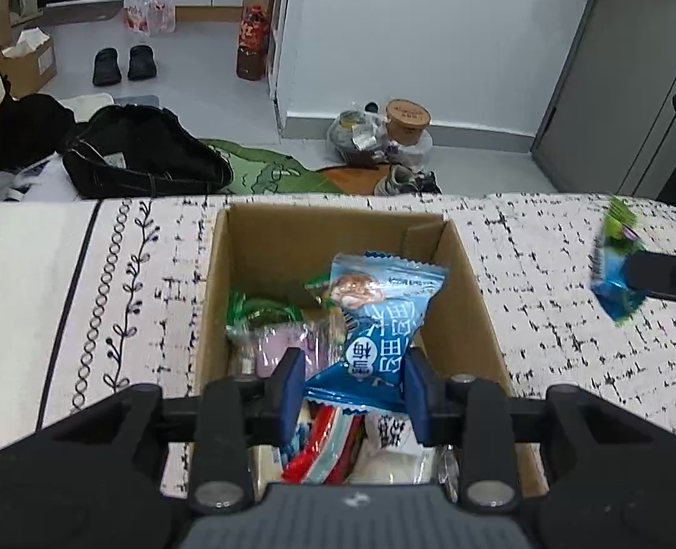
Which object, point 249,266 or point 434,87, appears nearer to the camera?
point 249,266

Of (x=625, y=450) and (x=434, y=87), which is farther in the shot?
(x=434, y=87)

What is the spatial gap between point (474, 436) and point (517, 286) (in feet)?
1.192

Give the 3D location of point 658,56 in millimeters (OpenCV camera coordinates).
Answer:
(895, -597, 956)

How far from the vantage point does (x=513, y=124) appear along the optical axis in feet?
4.978

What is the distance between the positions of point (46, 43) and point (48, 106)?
0.506 meters

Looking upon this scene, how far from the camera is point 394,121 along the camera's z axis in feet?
4.194

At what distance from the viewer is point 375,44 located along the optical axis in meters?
1.245

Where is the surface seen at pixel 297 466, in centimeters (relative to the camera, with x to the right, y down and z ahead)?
(-2.2, 10.3, 23.3)

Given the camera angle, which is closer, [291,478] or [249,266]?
[291,478]

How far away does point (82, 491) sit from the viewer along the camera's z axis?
0.185 feet

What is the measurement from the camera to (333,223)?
30.5cm

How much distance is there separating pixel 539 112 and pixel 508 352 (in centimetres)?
142.9

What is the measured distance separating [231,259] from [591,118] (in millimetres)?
1401

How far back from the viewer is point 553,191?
144.8 centimetres

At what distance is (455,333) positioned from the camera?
0.294 meters

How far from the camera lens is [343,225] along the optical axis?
0.307 meters

